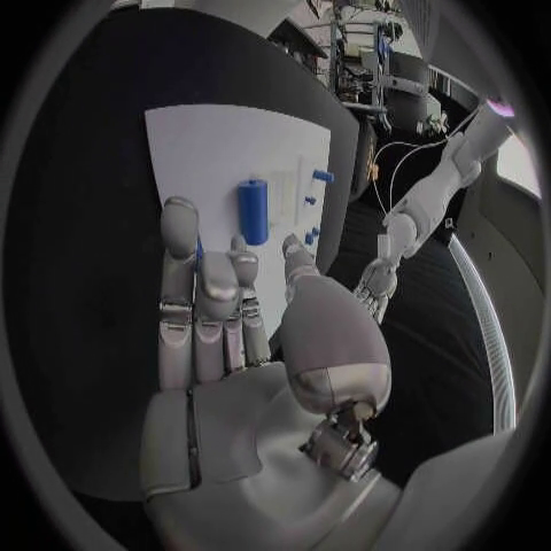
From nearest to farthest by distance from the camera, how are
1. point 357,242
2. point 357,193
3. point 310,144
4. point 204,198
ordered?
point 204,198, point 310,144, point 357,193, point 357,242

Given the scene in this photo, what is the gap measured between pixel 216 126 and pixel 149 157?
0.070 metres

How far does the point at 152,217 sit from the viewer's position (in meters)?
0.109

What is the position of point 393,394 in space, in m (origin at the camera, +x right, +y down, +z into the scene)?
(0.669, 0.522, 0.590)

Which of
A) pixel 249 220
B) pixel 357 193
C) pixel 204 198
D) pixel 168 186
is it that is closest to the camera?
pixel 168 186

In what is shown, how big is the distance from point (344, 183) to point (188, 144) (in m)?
0.628

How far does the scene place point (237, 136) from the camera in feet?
0.476

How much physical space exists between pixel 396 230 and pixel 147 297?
1.579ft

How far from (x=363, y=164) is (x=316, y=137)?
135.2 centimetres

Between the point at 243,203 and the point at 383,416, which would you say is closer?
the point at 243,203

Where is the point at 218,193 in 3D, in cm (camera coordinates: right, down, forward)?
(-5.7, -7.2, 15.6)

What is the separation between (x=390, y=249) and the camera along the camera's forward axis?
0.314 m

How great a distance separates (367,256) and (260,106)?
172.5cm

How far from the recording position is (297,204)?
0.297 meters

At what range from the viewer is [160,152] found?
9.3 cm

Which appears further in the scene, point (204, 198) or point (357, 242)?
point (357, 242)

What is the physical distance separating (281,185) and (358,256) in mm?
1574

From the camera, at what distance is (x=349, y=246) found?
164.1 cm

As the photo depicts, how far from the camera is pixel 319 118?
0.264 meters

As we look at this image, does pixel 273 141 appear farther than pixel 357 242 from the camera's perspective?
No

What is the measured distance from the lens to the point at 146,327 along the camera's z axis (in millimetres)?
134

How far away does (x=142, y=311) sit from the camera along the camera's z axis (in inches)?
4.99

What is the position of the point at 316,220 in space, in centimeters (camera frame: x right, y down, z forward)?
(12.7, -12.1, 41.0)
